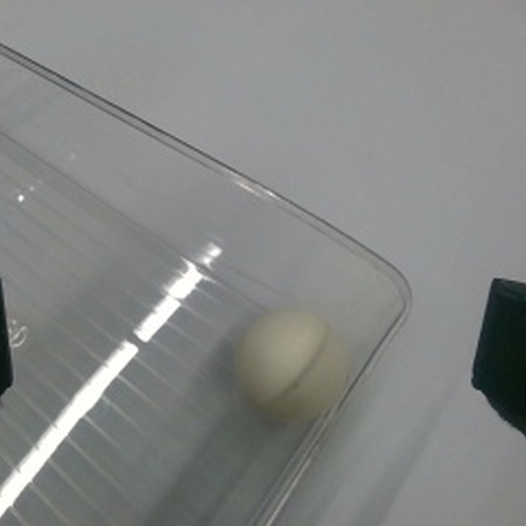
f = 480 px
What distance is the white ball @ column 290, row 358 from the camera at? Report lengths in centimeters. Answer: 16.1
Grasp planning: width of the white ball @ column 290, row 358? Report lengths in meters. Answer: 0.038
